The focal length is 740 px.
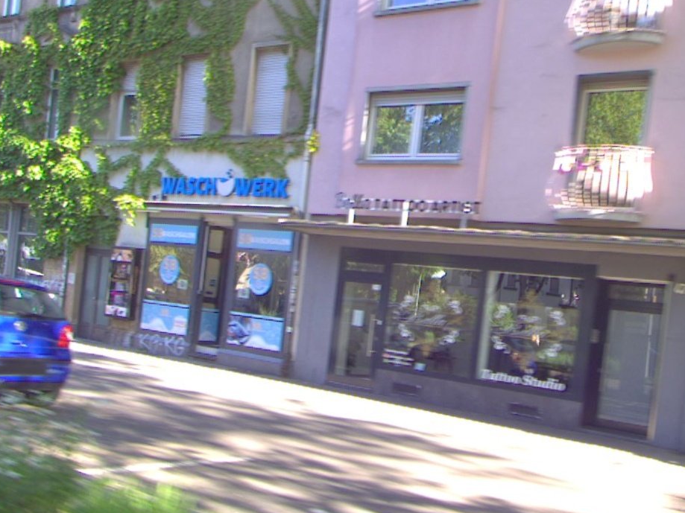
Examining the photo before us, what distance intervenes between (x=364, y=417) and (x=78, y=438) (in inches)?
190

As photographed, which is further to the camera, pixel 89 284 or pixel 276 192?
pixel 89 284

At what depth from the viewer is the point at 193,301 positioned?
57.7 ft

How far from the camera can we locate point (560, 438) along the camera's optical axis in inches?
431

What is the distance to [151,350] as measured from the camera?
59.6ft

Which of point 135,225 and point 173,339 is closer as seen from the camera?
point 173,339

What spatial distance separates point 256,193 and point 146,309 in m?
4.30

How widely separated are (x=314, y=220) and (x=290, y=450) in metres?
7.96

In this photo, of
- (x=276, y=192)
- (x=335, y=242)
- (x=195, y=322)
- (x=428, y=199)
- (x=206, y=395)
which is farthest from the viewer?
(x=195, y=322)

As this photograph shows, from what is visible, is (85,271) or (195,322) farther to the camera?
(85,271)

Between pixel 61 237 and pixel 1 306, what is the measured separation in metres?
11.4

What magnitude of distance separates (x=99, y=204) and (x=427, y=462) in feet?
46.1

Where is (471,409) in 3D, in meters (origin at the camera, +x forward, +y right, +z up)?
(12.91, 2.32, -2.65)

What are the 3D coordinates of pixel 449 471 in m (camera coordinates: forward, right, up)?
(7.74, 1.15, -2.25)

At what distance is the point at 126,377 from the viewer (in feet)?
43.7

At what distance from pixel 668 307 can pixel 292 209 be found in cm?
794

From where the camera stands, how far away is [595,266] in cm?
1194

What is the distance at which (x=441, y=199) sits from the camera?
13637 millimetres

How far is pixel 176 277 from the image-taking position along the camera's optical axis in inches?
711

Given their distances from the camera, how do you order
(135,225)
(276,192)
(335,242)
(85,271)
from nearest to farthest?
(335,242) → (276,192) → (135,225) → (85,271)

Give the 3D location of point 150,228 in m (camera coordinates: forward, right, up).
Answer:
(18.73, -4.57, 0.62)

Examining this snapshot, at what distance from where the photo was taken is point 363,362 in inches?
649

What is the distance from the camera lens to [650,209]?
448 inches
